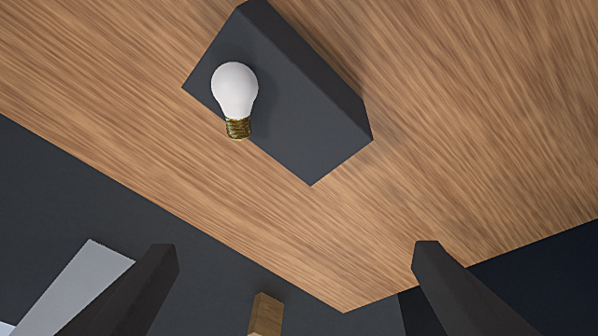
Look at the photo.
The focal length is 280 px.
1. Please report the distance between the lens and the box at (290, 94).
Close to 156 mm.
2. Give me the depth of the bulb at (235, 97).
Roughly 135 mm.
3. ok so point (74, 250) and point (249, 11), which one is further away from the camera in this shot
My answer is point (74, 250).
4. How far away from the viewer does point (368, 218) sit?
Looks like 298 mm.
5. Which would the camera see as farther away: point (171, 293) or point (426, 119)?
That's point (171, 293).
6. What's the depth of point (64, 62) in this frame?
Maybe 217 mm.
